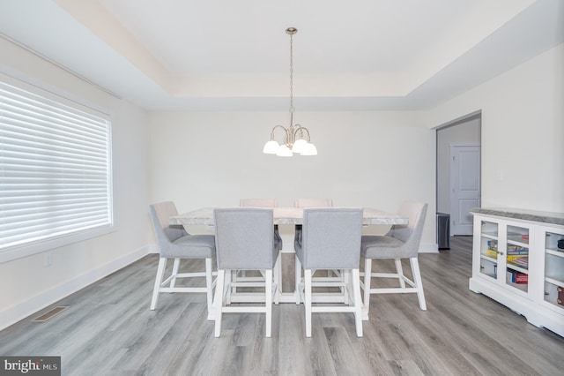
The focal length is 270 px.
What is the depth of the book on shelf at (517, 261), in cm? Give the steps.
Edges: (507, 261), (528, 262)
Physical size ~ 17.7 cm
Size in the image = sqrt((528 - 507)**2 + (262 - 261)**2) = 21 px
Depth = focal length * physical size / size in the image = 270 * 17.7 / 21 = 227.6 cm
